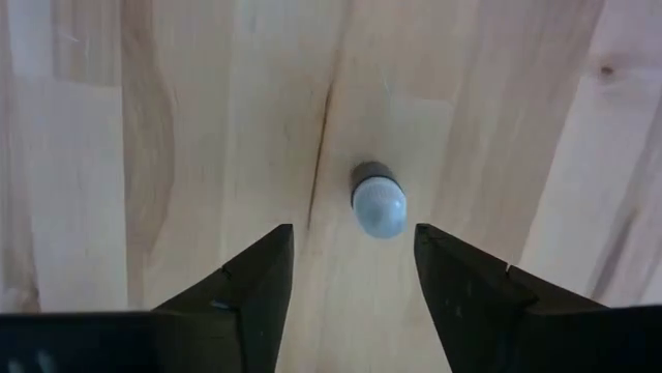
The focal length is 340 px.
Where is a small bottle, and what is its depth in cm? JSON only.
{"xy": [378, 196], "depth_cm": 10.5}
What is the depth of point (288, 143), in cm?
13.9
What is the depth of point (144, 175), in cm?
14.5
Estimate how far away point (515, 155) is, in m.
0.14
